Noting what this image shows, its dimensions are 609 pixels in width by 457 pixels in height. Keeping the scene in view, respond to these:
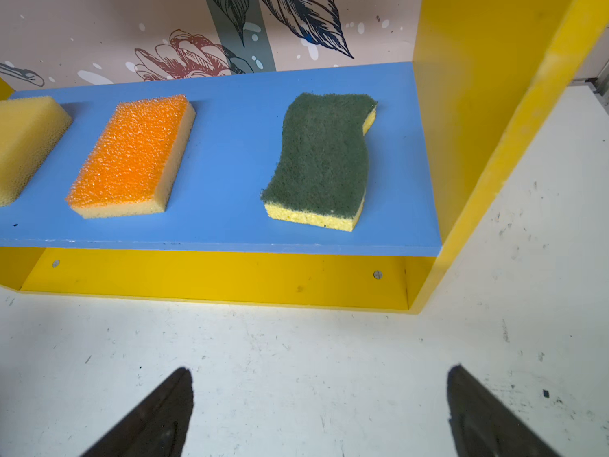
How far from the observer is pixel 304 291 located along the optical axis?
0.313 metres

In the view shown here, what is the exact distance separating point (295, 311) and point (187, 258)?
156 millimetres

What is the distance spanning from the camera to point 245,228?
8.08 inches

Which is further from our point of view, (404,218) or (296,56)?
(296,56)

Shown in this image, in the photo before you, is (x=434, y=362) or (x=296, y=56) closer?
(x=434, y=362)

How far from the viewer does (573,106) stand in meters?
0.396

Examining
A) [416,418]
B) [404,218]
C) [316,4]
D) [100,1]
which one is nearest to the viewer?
[404,218]

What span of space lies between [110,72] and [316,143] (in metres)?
0.565

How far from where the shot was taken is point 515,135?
9.8cm

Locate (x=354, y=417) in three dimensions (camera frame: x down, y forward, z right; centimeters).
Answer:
(16.4, 25.6, 4.7)

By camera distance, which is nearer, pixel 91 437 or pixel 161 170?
pixel 161 170

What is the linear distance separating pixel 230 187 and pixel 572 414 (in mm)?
346

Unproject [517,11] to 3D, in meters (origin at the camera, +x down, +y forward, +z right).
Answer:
(-0.069, 0.089, 0.073)

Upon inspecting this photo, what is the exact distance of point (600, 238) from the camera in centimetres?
29.6

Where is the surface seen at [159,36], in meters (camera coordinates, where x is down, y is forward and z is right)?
(-0.312, 0.488, -0.251)

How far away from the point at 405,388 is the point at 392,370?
17 millimetres

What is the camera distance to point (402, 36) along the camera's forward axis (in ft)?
1.443

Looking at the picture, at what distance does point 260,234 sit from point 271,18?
0.406m

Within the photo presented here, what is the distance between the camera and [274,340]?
0.996 feet

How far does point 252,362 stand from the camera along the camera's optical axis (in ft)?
0.972

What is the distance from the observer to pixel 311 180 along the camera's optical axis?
18.7 cm

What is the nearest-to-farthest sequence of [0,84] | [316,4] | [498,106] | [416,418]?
[498,106] < [416,418] < [0,84] < [316,4]

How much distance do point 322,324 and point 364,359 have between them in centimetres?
5.4
